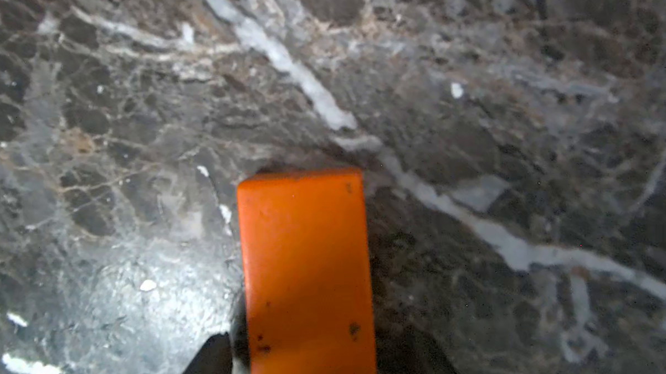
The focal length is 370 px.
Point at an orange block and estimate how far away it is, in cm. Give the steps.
Location: (312, 337)
Opposite edges: (247, 324), (372, 314)
Apparent size = √((372 - 247)² + (324 - 314)²) = 125 px
Physical size ≈ 2.9 cm
Depth = focal length × physical size / apparent size = 370 × 2.9 / 125 = 8.6 cm
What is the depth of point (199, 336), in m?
0.10
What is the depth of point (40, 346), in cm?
10.8
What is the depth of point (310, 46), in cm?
9.5
